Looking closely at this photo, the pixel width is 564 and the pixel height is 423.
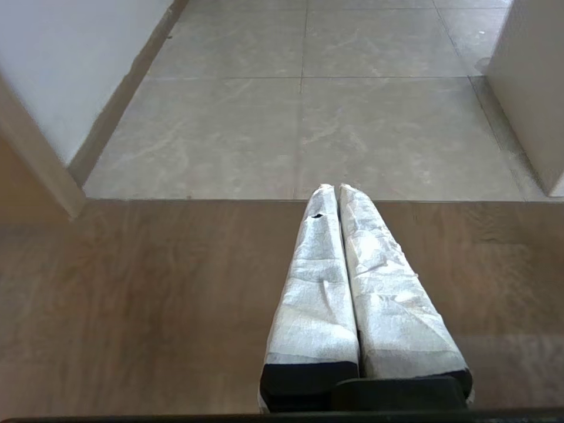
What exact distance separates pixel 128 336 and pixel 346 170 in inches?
27.21

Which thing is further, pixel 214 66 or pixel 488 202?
pixel 214 66

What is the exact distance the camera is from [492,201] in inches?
38.55

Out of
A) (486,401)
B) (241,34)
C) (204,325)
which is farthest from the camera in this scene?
(241,34)

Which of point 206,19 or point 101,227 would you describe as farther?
point 206,19

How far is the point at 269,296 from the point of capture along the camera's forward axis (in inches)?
33.22

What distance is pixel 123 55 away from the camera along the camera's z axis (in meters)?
1.372

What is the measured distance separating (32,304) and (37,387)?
199mm

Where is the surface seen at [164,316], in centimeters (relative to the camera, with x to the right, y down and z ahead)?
(-25.3, 22.8, 83.3)

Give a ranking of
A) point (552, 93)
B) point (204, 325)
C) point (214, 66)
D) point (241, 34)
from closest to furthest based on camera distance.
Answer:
point (204, 325), point (552, 93), point (214, 66), point (241, 34)

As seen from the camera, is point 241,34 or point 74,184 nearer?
point 74,184

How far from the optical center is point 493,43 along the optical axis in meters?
1.524

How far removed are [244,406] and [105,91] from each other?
106.1cm

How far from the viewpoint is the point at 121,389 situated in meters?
0.742

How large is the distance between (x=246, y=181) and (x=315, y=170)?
198 mm

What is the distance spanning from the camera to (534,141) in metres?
1.042

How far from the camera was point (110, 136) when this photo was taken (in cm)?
125.9

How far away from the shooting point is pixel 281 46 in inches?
63.01

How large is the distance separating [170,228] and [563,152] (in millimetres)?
1008

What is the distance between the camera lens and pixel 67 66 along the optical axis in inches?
42.35

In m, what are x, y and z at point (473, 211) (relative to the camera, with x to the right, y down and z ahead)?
(0.496, 0.000, 0.961)

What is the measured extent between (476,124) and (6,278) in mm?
1368

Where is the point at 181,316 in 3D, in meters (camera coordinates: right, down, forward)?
(-0.216, 0.227, 0.832)
